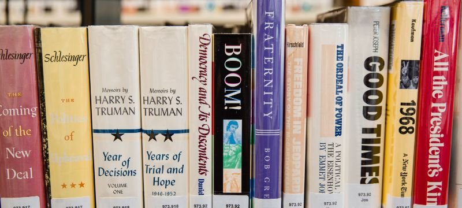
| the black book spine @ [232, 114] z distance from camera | 0.63 m. |
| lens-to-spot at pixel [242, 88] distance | 0.63 m. |
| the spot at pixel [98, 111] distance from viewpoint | 0.64 m. |
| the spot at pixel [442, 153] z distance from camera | 0.64 m. |
